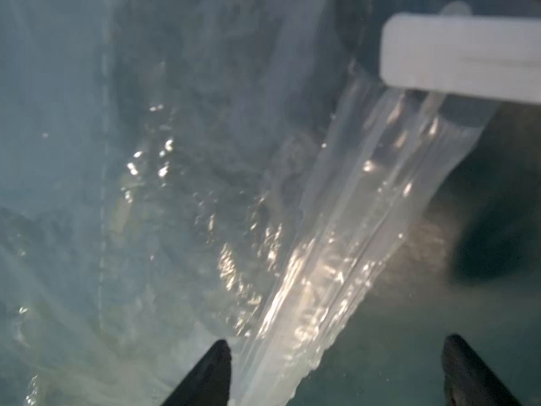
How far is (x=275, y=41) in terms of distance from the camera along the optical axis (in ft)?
0.268

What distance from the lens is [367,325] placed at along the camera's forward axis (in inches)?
4.91

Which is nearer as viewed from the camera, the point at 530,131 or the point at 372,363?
the point at 530,131

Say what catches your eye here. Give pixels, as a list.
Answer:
- white slider clip [482, 57]

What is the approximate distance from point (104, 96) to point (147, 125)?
1.5 centimetres

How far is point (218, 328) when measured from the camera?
0.533 ft

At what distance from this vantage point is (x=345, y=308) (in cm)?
12.1

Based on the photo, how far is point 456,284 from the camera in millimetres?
99

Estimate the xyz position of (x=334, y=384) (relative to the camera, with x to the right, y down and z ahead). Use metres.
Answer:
(0.033, 0.084, 0.151)

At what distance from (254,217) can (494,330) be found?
97 millimetres

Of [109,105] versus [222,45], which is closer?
[222,45]

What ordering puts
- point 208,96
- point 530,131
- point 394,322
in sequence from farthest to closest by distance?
1. point 394,322
2. point 208,96
3. point 530,131

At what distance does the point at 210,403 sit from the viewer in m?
0.078

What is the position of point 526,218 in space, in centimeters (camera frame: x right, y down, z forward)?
(7.7, 0.4, 8.0)

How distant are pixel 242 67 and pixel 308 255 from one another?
2.59 inches

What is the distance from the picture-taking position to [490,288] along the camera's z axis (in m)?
0.094

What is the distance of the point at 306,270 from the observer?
12.2cm

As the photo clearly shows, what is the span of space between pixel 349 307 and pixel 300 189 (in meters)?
0.050
